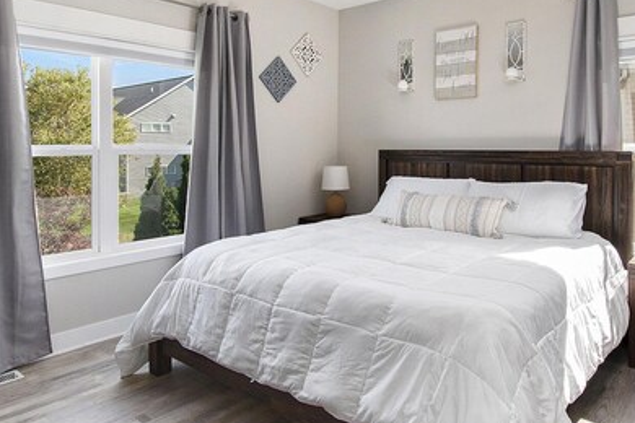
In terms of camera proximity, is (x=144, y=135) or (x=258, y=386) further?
(x=144, y=135)

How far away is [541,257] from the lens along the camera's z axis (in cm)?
230

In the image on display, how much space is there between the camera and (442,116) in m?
4.02

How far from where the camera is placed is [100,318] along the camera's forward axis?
357 centimetres

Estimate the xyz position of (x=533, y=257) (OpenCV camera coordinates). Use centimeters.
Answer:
(103, 22, 229)

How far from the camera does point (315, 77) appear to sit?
15.2 ft

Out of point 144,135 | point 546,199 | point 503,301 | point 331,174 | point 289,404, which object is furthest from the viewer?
point 331,174

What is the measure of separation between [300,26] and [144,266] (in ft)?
7.85

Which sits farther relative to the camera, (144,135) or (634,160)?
(144,135)

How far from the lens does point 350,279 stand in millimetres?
2063

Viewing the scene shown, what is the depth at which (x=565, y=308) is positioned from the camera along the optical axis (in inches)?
78.6

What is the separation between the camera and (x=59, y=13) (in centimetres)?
310

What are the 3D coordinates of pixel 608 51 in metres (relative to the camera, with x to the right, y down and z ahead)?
(1.86, -1.02, 2.93)

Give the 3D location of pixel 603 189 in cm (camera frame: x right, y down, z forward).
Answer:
(182, -14, 298)

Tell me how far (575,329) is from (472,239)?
918 millimetres

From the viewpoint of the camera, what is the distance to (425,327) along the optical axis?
66.8 inches

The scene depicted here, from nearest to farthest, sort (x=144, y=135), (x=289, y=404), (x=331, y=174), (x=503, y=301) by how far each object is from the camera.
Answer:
(x=503, y=301) → (x=289, y=404) → (x=144, y=135) → (x=331, y=174)

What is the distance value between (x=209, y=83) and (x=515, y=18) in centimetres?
231

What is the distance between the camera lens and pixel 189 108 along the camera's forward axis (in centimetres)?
392

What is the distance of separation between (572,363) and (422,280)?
2.23ft

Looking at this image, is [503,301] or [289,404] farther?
[289,404]

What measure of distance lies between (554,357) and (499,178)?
1923 mm

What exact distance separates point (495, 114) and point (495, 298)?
2.28 m
